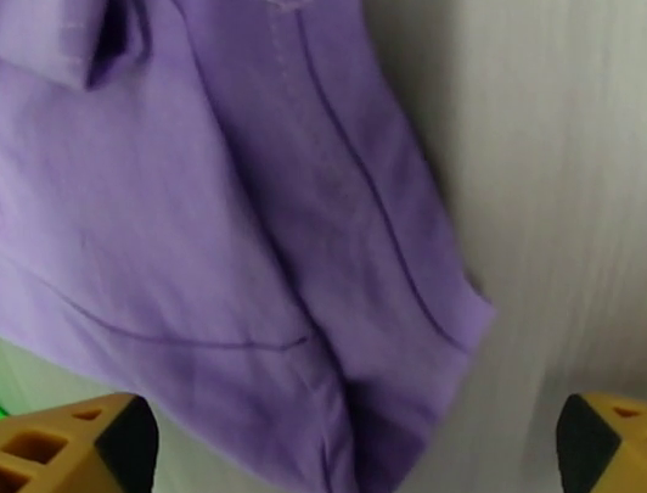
Q1. How far from the camera would you say pixel (x=390, y=391) is in centimetres? Leave out the unit.
A1. 12

Q2. Camera distance of pixel (x=80, y=365) in centimetres? Leave out the unit.
A2. 18

Q3. What's the range from the camera to pixel (x=91, y=71) in centimetres? Leave out the unit.
A3. 11

Q4. the depth at pixel (x=465, y=466) in centimetres? Leave out the unit.
A4. 12

